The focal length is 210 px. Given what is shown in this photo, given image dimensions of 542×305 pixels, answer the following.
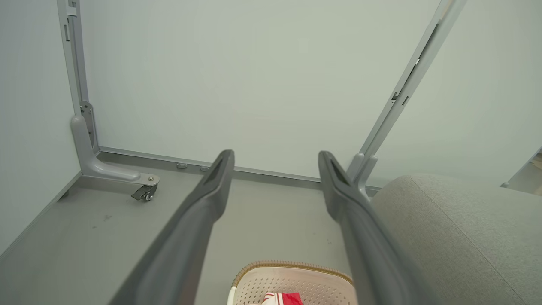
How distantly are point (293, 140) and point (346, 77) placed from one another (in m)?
0.264

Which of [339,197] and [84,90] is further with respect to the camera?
[84,90]

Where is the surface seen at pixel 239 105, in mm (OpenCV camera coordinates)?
(-99, -146, 652)

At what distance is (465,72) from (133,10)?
1.016m

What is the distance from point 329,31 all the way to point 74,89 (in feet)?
2.163

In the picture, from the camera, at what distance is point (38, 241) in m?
0.463

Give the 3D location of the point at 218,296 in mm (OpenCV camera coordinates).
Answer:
(-122, 335, 489)

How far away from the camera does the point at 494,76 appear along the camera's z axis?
69.8 centimetres

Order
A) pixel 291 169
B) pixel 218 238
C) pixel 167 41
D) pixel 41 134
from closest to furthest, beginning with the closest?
pixel 41 134, pixel 167 41, pixel 218 238, pixel 291 169

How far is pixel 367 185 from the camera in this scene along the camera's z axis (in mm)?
925

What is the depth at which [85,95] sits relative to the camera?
0.566 metres

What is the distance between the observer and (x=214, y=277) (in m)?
0.519

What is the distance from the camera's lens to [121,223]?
56.1cm

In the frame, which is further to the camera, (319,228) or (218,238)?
(319,228)

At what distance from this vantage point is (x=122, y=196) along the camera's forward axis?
2.056 feet

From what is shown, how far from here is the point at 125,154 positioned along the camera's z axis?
0.698 meters

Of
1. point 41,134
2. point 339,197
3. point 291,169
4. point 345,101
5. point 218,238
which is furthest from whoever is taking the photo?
point 291,169

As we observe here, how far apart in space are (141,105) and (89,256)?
0.410 meters

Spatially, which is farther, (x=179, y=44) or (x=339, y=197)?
(x=179, y=44)

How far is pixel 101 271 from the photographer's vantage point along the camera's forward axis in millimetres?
458

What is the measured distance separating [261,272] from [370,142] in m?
0.612

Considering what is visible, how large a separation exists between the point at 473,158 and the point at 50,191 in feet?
4.880

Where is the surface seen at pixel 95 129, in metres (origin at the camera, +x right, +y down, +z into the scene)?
(-0.541, -0.071, 0.629)
